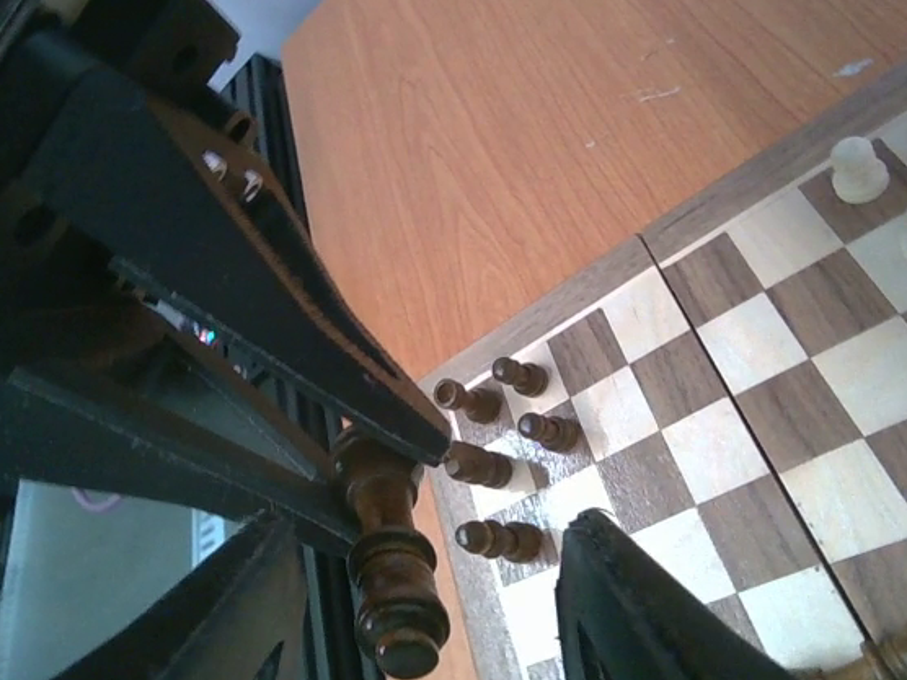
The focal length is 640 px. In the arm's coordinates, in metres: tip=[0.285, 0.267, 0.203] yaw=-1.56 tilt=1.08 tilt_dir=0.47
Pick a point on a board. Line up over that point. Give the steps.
Board: pixel (744, 359)
Spot straight below the gripper: (428, 544)
Gap right in the picture ~ 0.016 m
Gap up in the picture ~ 0.081 m
Picture right, in the arm's axes = (cos(yaw), sin(yaw)) = (cos(-1.56), sin(-1.56)) = (0.011, -1.000)
Picture up, in the arm's axes = (-sin(yaw), cos(yaw)) = (1.000, 0.011)
Move = gap right * picture right + gap up * picture up = 0.016 * (0.011, -1.000) + 0.081 * (1.000, 0.011) = (0.081, -0.015) m
Goal = tip + move = (0.285, 0.267) + (0.081, -0.015) = (0.366, 0.252) m
Length of the move = sqrt(0.081**2 + (-0.015)**2) = 0.082 m
Lined up to begin with (within 0.02 m)? 0.082 >= 0.02, so no
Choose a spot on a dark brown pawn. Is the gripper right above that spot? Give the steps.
Dark brown pawn: pixel (516, 540)
Spot straight below the gripper: (428, 544)
Gap right in the picture ~ -0.081 m (measured parallel to the ground, though from here the point appears right of the landing spot)
Gap up in the picture ~ 0.023 m
Picture right, in the arm's axes = (cos(yaw), sin(yaw)) = (cos(-1.56), sin(-1.56)) = (0.011, -1.000)
Picture up, in the arm's axes = (-sin(yaw), cos(yaw)) = (1.000, 0.011)
Move = gap right * picture right + gap up * picture up = -0.081 * (0.011, -1.000) + 0.023 * (1.000, 0.011) = (0.022, 0.081) m
Goal = tip + move = (0.285, 0.267) + (0.022, 0.081) = (0.307, 0.348) m
Length of the move = sqrt(0.022**2 + 0.081**2) = 0.084 m
Lined up (within 0.02 m)? 0.084 >= 0.02, so no
